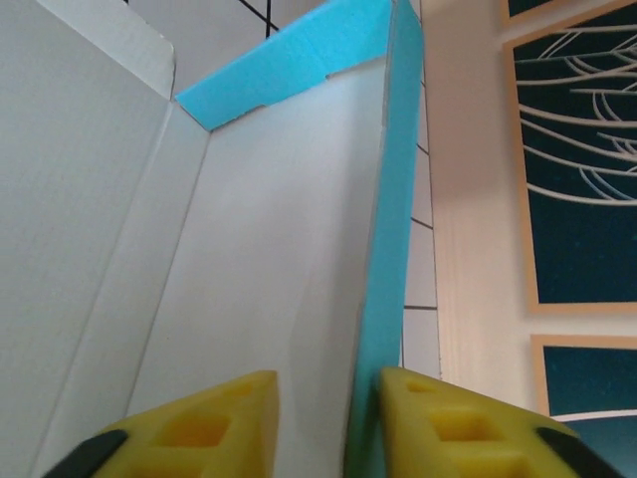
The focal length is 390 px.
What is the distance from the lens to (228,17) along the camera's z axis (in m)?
0.25

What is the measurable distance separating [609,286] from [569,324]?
2.05 inches

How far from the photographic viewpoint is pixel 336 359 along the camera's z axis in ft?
0.37

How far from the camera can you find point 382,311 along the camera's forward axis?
99 millimetres

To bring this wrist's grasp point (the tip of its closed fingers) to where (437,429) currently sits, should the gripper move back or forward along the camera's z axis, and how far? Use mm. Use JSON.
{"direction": "back", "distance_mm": 23}

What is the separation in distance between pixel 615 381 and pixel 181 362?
1.320 feet

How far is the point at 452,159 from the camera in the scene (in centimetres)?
49.7

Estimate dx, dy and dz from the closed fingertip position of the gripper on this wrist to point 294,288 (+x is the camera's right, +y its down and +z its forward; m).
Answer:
(-0.010, -0.019, 0.044)

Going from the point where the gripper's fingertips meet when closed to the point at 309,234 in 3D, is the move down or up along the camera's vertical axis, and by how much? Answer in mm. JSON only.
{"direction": "up", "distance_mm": 38}

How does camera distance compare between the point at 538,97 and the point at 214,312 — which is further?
the point at 538,97

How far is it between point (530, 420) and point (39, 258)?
173mm

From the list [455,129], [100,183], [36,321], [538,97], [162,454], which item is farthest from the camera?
[455,129]

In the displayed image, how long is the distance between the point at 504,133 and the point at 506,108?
32 mm

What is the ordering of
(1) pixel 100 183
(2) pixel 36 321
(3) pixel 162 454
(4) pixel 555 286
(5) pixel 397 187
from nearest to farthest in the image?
(3) pixel 162 454
(5) pixel 397 187
(2) pixel 36 321
(1) pixel 100 183
(4) pixel 555 286

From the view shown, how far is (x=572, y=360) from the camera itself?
1.278ft

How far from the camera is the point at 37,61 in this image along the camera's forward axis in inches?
6.36

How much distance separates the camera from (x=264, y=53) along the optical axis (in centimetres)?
16.7

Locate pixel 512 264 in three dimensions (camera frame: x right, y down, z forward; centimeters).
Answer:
(21.7, 2.4, 43.7)

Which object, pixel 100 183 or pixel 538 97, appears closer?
pixel 100 183

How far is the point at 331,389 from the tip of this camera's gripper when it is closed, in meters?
0.02

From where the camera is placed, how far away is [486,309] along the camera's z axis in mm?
446

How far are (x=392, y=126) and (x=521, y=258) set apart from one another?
1.244 feet

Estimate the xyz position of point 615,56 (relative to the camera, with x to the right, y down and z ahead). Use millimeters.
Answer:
(312, -196, 409)

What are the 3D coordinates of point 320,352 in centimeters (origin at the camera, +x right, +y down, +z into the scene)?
(0.1, 3.3, 11.9)

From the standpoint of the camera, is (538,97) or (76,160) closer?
(76,160)

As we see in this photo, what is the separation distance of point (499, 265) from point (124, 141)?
400mm

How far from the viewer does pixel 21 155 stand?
15.3 cm
